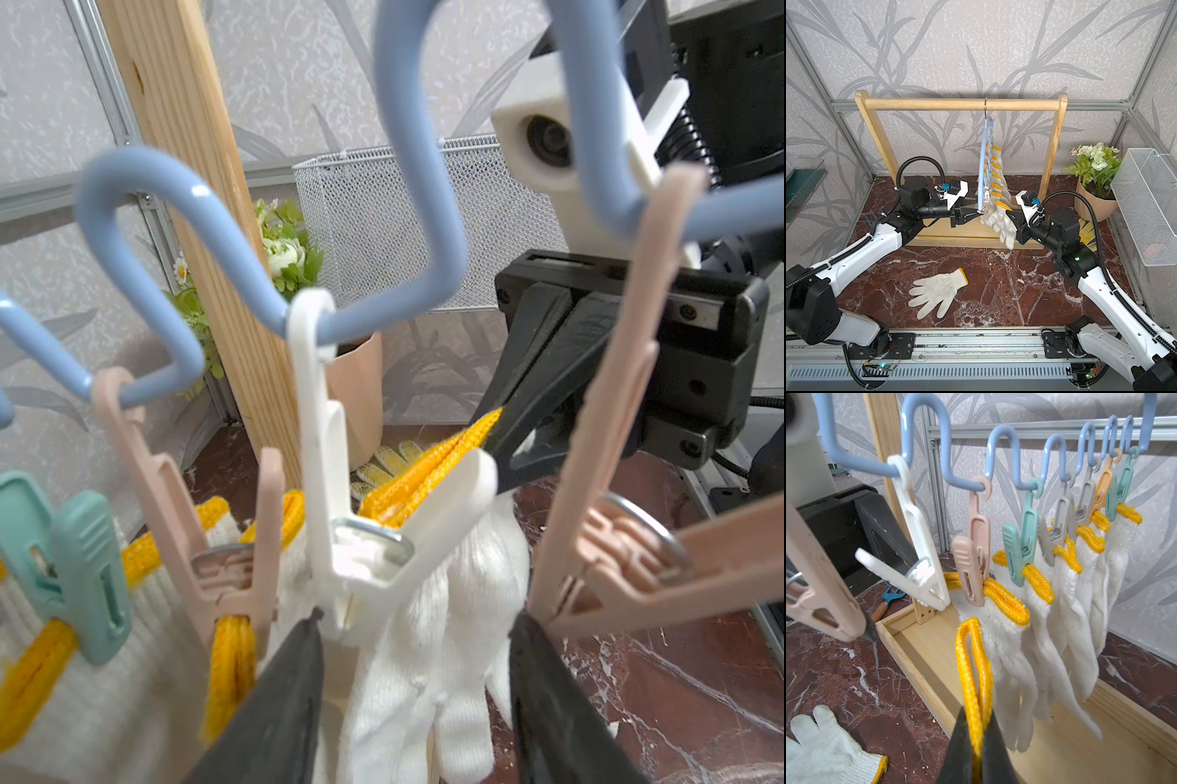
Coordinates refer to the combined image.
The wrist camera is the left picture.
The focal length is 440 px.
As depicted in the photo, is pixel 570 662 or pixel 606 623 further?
pixel 570 662

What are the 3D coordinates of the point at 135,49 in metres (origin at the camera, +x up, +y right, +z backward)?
(0.160, -0.127, -0.226)

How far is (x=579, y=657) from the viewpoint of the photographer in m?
0.39

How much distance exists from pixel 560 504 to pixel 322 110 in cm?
64.1

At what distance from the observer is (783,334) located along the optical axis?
0.61 meters

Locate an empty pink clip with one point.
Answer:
[672, 563]

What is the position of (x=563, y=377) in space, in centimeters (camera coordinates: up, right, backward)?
(0.5, 6.0, -15.0)

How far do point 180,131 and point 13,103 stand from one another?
426 mm

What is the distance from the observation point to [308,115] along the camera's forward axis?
595 mm

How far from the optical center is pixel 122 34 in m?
0.22

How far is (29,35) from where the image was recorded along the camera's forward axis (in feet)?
1.69

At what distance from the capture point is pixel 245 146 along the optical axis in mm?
627

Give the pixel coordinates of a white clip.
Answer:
(368, 577)

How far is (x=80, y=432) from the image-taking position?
0.57 metres

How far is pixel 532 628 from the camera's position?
86 mm

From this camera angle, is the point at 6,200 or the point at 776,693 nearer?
the point at 776,693

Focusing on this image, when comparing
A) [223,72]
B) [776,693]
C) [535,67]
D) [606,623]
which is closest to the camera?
[606,623]

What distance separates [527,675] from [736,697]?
0.42 meters

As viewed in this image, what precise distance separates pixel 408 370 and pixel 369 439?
0.17m
